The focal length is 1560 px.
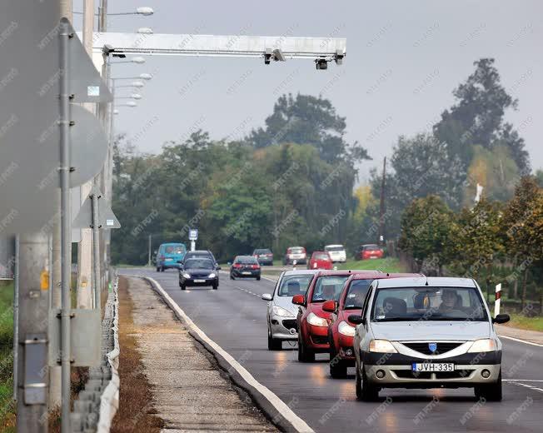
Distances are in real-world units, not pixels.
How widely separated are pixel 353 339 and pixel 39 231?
38.9 feet

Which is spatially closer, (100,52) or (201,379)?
(201,379)

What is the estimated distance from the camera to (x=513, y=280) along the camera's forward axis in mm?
66438

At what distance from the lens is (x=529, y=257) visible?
2205 inches

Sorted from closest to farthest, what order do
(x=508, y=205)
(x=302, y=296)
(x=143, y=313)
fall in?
(x=302, y=296) → (x=143, y=313) → (x=508, y=205)

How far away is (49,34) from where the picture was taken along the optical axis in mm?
9945

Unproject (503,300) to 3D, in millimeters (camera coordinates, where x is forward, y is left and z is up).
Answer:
(66125, -9845, -3553)

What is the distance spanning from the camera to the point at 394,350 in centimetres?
1805

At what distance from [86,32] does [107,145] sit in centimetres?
1976

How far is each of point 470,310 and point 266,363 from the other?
762cm

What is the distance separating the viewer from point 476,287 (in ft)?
63.5

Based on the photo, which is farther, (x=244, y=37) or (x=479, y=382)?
(x=244, y=37)

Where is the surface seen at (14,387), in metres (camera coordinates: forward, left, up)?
(19.09, 3.15, -2.10)

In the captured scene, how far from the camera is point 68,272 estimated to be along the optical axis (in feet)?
35.1

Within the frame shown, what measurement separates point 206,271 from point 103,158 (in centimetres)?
6325

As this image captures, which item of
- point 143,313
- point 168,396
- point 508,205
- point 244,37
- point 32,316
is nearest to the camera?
point 32,316

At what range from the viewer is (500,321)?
64.3 ft

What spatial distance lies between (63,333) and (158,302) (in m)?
47.9

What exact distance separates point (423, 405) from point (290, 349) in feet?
43.0

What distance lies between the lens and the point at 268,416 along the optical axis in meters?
16.6

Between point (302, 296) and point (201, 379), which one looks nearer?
point (201, 379)

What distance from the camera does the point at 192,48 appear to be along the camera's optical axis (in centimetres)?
3312

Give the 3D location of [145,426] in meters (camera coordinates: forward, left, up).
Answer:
(14.61, 1.18, -1.97)
